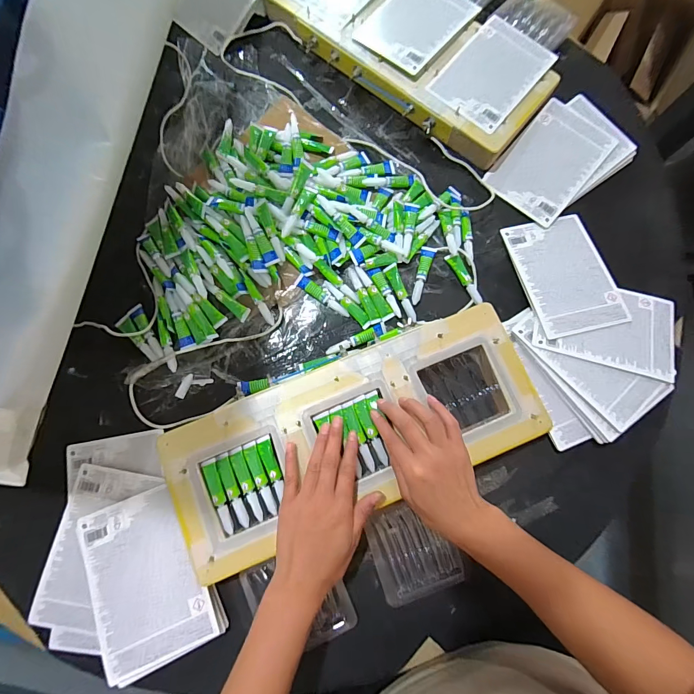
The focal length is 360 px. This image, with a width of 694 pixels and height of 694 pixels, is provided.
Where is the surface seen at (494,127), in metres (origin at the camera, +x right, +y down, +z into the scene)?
(0.201, -0.299, 0.490)

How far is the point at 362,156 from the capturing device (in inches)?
20.29

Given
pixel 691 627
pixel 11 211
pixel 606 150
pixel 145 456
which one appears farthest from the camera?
pixel 691 627

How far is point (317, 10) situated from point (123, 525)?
0.736 meters

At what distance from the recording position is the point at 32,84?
12.48 inches

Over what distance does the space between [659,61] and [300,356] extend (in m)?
1.478

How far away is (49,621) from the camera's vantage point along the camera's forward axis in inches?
15.50

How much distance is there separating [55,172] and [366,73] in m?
0.423

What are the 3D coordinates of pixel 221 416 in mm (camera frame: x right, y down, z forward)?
(-143, 80, 409)

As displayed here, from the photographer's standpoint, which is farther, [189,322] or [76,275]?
[189,322]

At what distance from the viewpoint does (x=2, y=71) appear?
1.018ft

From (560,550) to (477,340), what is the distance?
0.869ft

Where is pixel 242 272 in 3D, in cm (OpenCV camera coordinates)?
(-13.6, -9.6, 46.5)

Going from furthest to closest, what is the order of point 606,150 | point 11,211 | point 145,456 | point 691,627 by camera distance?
1. point 691,627
2. point 606,150
3. point 145,456
4. point 11,211

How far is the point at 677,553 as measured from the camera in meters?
1.082

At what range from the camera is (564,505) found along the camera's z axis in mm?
436

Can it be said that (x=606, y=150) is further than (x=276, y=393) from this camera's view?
Yes

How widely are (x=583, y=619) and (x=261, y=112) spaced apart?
70.2 centimetres

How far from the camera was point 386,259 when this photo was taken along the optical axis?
1.567 feet

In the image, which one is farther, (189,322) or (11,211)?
(189,322)

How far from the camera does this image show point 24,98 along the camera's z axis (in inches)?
12.45

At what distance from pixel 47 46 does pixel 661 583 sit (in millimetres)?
1722

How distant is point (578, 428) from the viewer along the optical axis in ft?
1.431
